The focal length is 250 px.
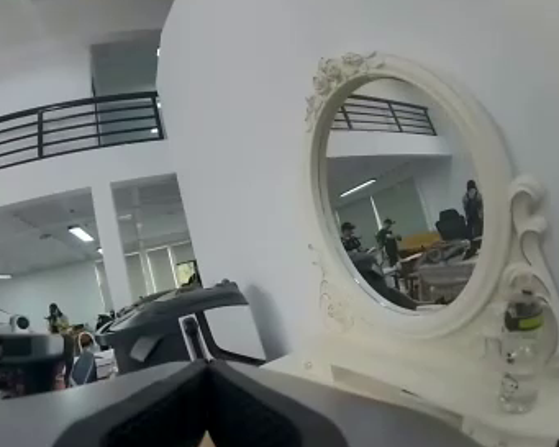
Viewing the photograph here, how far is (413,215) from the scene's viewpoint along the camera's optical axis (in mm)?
594

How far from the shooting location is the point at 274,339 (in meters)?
1.294

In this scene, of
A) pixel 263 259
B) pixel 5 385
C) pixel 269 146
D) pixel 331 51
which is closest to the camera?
pixel 5 385

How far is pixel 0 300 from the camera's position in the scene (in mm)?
2723

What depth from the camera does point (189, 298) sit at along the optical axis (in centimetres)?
101.7

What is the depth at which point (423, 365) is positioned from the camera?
508 millimetres

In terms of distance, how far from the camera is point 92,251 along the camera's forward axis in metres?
3.969

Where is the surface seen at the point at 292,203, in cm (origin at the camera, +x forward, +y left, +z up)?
(94.6, -5.0, 7.3)

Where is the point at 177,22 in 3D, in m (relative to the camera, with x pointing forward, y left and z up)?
(1.695, 0.755, 1.771)

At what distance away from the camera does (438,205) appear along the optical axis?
0.537 m

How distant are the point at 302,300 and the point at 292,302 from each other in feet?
0.292

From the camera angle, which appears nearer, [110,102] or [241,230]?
[241,230]

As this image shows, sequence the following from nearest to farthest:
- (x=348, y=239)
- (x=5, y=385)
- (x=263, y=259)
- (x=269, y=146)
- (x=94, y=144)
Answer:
(x=5, y=385)
(x=348, y=239)
(x=269, y=146)
(x=263, y=259)
(x=94, y=144)

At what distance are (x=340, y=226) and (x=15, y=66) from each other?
501.6cm

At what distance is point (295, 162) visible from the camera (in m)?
0.879

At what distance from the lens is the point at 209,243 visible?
212.4cm

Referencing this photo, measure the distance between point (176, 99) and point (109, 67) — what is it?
2832 millimetres

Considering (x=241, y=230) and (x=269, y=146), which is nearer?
(x=269, y=146)

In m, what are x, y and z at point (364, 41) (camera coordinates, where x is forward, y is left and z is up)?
(0.540, -0.226, 0.429)

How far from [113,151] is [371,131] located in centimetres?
290.9

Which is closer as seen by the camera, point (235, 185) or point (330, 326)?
point (330, 326)

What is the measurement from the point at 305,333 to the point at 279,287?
243 mm

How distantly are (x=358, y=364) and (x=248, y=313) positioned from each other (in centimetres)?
62.5
